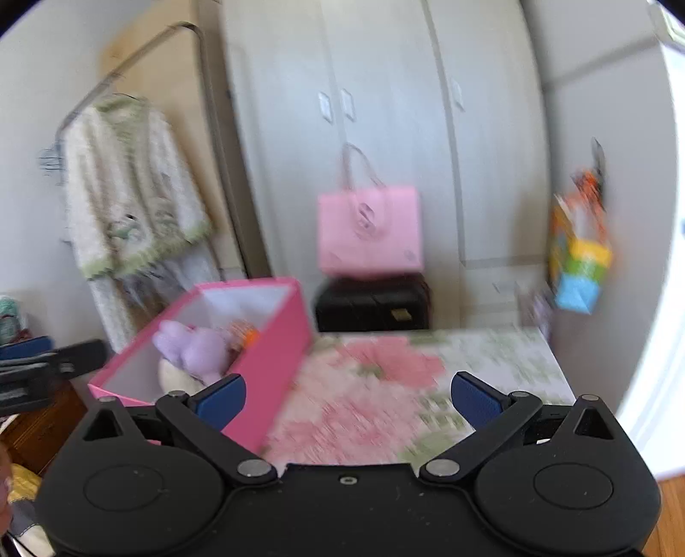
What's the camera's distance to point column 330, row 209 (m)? Around 0.982 m.
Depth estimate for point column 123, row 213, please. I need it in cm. Around 83.6 cm.
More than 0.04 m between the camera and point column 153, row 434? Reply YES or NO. YES.
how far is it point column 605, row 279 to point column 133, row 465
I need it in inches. Around 35.5 in.
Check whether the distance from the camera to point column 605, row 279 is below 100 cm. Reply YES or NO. YES.
